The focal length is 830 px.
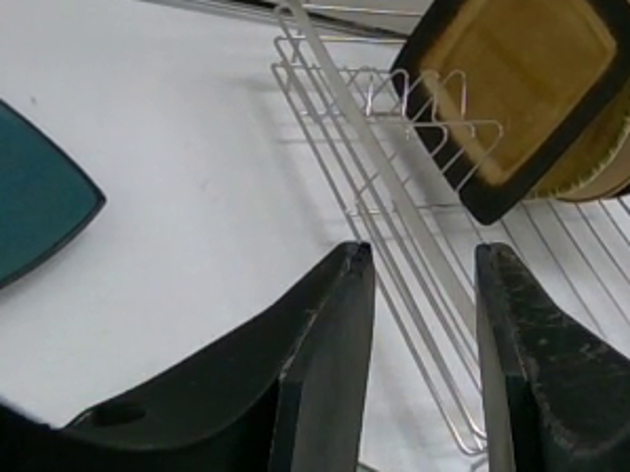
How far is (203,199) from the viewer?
23.50 inches

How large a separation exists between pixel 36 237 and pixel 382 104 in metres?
0.34

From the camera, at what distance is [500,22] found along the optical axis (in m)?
0.62

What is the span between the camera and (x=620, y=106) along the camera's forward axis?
589mm

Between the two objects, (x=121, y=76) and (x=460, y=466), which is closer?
(x=460, y=466)

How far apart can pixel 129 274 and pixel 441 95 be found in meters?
0.29

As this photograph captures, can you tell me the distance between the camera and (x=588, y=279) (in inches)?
26.11

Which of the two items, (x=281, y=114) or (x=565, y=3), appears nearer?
(x=565, y=3)

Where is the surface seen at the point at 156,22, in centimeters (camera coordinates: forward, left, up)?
(72.0, 13.3, 18.3)

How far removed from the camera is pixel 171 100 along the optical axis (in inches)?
25.86

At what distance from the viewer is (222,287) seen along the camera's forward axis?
0.55 metres

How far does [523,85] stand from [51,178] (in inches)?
13.03

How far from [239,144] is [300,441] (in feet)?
1.86

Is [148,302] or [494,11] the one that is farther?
[494,11]

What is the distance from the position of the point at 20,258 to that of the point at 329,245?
0.20 meters

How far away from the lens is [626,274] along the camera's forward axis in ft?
2.24

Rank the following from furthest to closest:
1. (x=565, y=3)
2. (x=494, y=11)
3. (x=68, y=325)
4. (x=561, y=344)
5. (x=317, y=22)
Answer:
(x=317, y=22), (x=494, y=11), (x=565, y=3), (x=68, y=325), (x=561, y=344)

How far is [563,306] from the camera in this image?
2.081ft

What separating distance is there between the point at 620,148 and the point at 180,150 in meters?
0.33

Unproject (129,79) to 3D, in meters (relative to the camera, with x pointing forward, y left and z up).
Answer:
(0.659, 0.141, 0.122)

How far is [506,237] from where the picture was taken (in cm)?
67.1

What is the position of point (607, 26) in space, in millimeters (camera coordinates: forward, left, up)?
(539, -202, 145)

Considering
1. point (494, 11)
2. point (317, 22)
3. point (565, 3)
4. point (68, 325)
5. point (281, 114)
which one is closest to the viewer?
point (68, 325)
